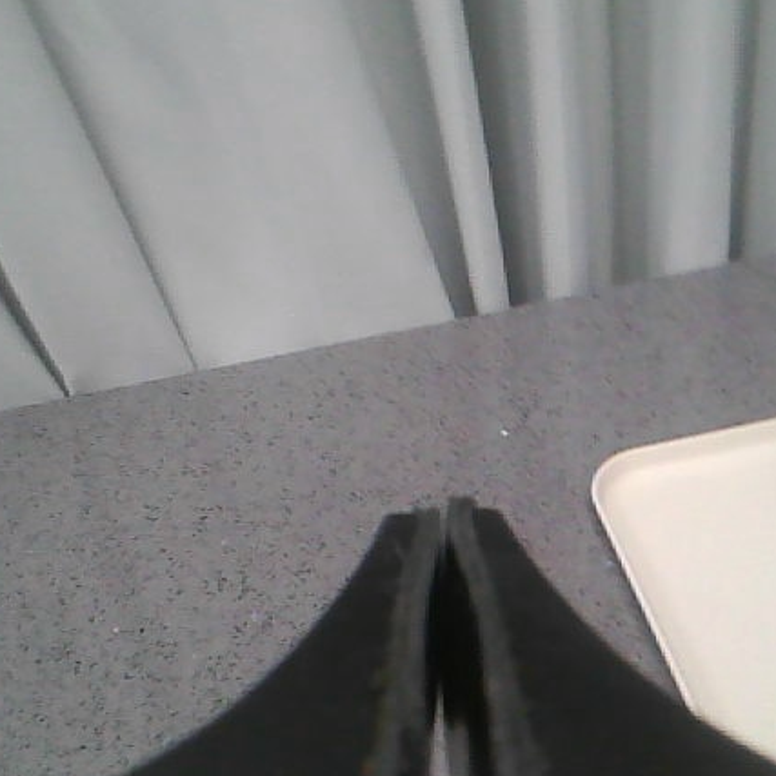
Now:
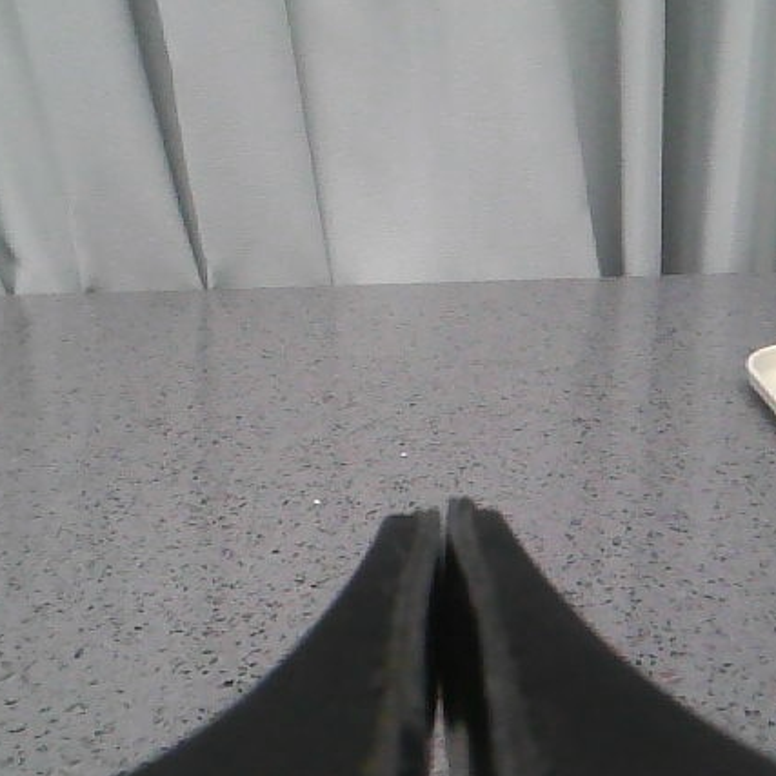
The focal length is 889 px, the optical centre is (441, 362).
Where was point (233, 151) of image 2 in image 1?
[63, 272]
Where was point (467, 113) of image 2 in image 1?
[298, 194]
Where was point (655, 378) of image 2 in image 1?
[511, 492]
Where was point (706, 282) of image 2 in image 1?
[551, 310]
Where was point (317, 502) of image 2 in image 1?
hidden
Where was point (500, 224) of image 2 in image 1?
[349, 287]
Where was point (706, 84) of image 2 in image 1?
[526, 124]
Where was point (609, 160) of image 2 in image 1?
[444, 209]
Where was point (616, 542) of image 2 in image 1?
hidden
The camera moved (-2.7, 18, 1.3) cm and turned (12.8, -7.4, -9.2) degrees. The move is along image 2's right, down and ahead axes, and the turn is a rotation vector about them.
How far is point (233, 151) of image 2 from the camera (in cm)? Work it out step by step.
Same point in image 1: (63, 272)
Lens distortion: small
With the camera's turn undone = (63, 272) rotated by (-12.8, 7.4, 9.2) degrees = (196, 423)
Disparity in y = 423 - 151 = 272 px
Pixels from centre = 423 - 362 = 61 px
Depth = (focal length × move down - pixels from centre × move ahead) / disparity = (889 × 18 - 61 × 1.3) / 272 = (16002 - 79.3) / 272 = 15922.7 / 272 = 58.5 cm
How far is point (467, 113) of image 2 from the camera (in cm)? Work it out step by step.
Same point in image 1: (298, 194)
Lens distortion: small
With the camera's turn undone = (298, 194) rotated by (-12.8, 7.4, 9.2) degrees = (428, 384)
Disparity in y = 384 - 113 = 271 px
Pixels from centre = 384 - 362 = 22 px
Depth = (focal length × move down - pixels from centre × move ahead) / disparity = (889 × 18 - 22 × 1.3) / 271 = (16002 - 28.6) / 271 = 15973.4 / 271 = 58.9 cm
